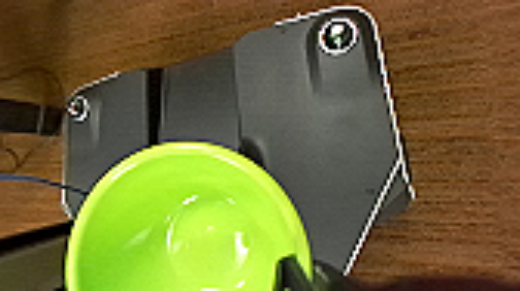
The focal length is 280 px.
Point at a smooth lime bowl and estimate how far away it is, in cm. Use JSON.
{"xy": [187, 227], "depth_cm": 16.7}
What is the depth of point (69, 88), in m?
0.905
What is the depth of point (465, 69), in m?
0.492
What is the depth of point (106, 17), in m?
0.859
